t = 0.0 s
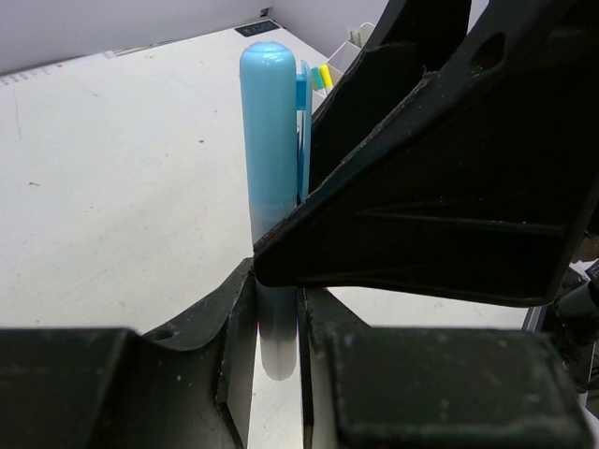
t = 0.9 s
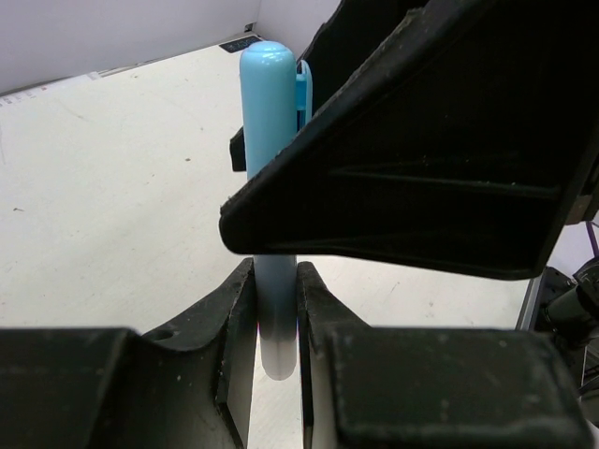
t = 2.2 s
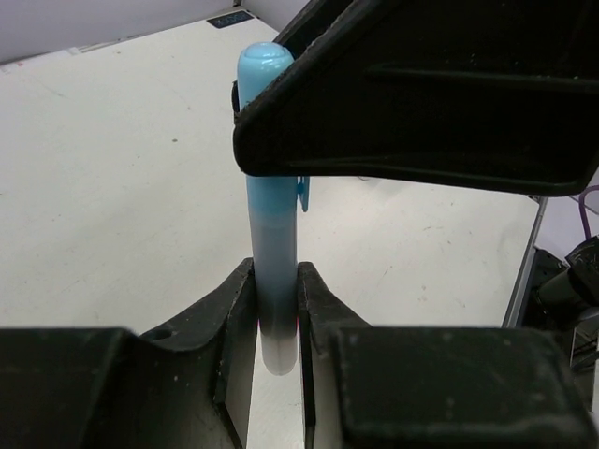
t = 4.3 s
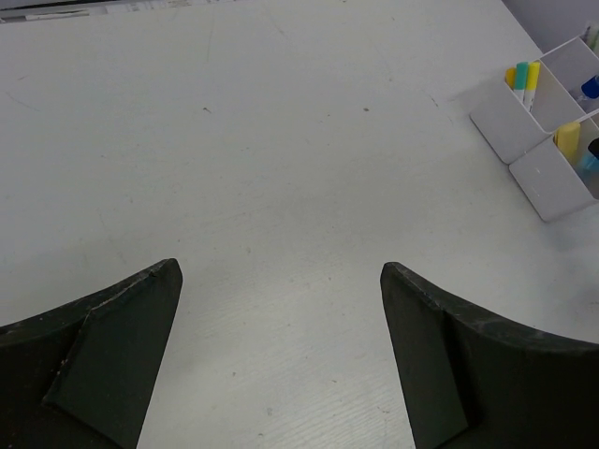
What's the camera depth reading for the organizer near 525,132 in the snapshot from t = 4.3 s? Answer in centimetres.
approx. 45.6 centimetres
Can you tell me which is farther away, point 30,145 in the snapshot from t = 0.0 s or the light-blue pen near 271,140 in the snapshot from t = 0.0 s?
point 30,145 in the snapshot from t = 0.0 s
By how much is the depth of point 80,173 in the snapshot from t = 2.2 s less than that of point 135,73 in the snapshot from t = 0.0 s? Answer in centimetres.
13.8 centimetres
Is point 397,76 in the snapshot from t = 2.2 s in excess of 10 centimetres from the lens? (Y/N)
N
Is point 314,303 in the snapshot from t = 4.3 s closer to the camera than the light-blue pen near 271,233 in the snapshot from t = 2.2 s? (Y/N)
N
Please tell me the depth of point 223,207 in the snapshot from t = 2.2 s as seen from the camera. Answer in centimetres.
approx. 44.9 centimetres
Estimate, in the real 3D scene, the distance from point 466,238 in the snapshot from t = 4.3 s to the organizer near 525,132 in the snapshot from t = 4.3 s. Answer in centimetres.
approx. 15.7 centimetres
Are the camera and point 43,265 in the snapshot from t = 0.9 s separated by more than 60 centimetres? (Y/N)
N
